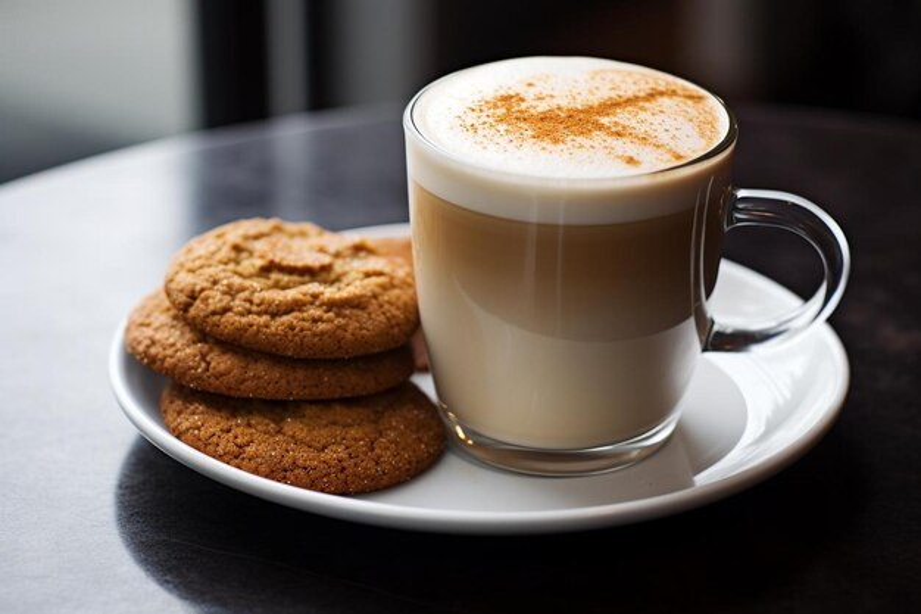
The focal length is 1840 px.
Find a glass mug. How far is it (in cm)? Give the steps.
Pixel: (580, 261)
Endpoints: (562, 58), (593, 468)
Span in the image = sqrt((593 - 562)^2 + (468 - 58)^2) = 411 px
True span ≈ 10.8 cm
Distance from the camera = focal length * true span / span in the image = 1840 * 10.8 / 411 = 48.4 cm
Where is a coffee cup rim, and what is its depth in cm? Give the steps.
Pixel: (556, 180)
Endpoints: (403, 127), (733, 142)
Span in the image = sqrt((733 - 403)^2 + (142 - 127)^2) = 330 px
True span ≈ 8.6 cm
Distance from the camera = focal length * true span / span in the image = 1840 * 8.6 / 330 = 48.0 cm
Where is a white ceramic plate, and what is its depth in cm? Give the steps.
Pixel: (674, 479)
Endpoints: (162, 449), (839, 408)
Span in the image = sqrt((839 - 162)^2 + (449 - 408)^2) = 678 px
True span ≈ 18.3 cm
Distance from the camera = focal length * true span / span in the image = 1840 * 18.3 / 678 = 49.7 cm
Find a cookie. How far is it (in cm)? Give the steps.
Pixel: (252, 367)
Endpoints: (125, 340), (405, 379)
Span in the image = sqrt((405 - 125)^2 + (379 - 340)^2) = 283 px
True span ≈ 7.5 cm
Distance from the camera = focal length * true span / span in the image = 1840 * 7.5 / 283 = 48.8 cm
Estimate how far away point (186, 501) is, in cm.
47.5
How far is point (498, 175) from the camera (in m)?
0.458
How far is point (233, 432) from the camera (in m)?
0.480
